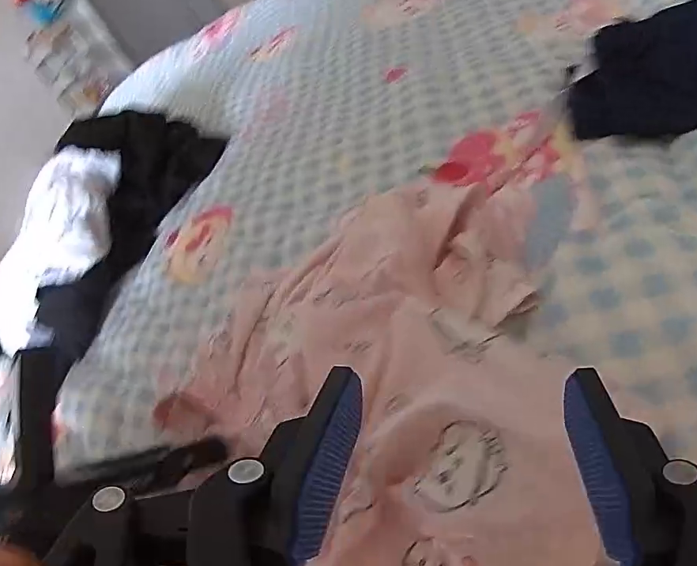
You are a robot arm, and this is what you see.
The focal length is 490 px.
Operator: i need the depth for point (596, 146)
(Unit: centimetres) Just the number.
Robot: 33.1
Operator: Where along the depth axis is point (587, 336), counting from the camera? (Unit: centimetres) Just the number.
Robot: 22.8
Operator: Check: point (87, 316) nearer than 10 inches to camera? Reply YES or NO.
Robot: NO.
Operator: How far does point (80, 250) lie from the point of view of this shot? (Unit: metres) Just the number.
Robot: 0.590
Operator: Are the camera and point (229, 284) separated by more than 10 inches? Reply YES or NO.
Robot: YES.
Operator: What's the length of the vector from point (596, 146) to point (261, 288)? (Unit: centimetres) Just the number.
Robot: 29.7
